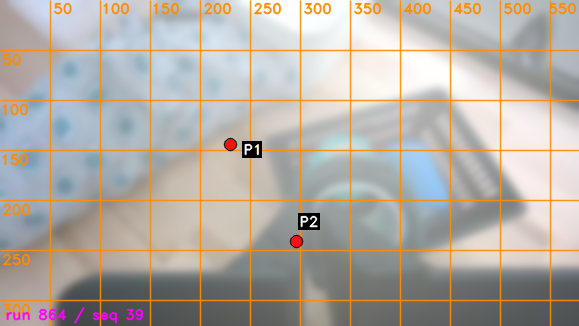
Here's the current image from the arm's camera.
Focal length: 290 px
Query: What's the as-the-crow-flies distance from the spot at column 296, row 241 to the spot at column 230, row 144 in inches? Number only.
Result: 8.8
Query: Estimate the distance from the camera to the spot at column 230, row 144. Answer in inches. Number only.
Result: 11.1
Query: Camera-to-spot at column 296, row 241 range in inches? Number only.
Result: 2.8
